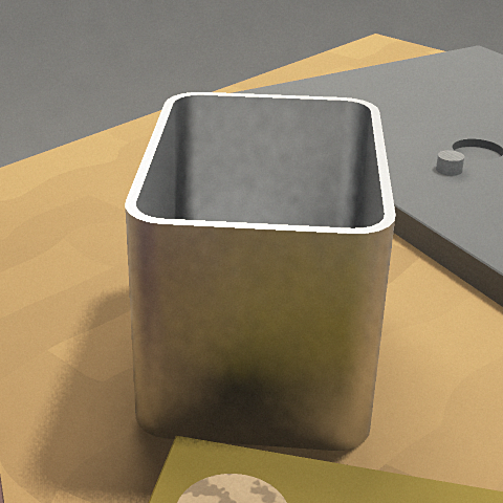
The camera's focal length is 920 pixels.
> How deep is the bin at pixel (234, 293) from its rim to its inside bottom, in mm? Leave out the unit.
67
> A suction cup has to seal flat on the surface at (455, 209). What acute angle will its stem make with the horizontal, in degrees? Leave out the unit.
90
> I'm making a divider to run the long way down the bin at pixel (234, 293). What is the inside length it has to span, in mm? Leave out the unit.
87
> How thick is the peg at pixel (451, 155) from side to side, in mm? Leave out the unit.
11
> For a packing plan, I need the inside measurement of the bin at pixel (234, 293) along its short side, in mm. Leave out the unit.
63
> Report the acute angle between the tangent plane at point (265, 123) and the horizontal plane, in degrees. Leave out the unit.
90
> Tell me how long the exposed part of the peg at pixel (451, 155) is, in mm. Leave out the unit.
7
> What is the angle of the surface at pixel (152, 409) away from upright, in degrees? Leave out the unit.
0
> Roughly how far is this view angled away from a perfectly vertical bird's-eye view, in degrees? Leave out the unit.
60
